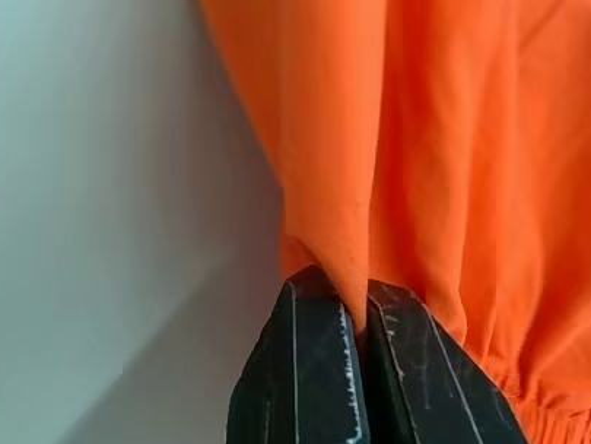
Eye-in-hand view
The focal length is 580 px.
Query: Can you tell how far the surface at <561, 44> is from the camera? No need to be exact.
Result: Roughly 12 cm.
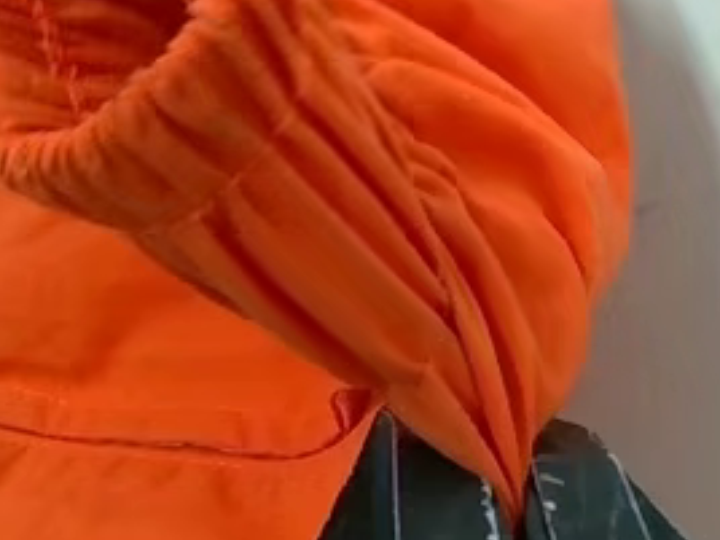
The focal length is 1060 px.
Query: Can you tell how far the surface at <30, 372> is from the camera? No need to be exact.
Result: Roughly 17 cm.
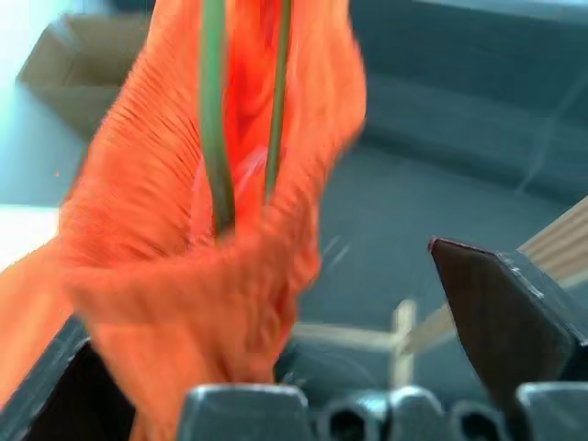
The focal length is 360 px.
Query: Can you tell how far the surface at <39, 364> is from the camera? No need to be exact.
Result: Roughly 6 cm.
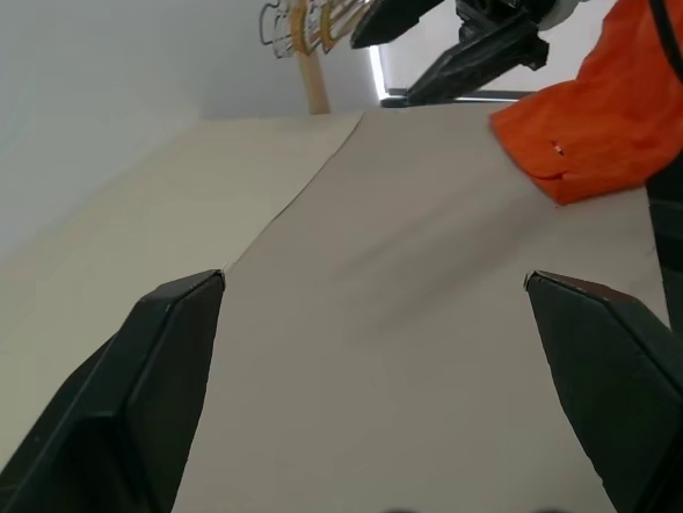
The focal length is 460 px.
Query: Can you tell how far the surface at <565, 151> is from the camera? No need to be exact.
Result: Roughly 51 cm.
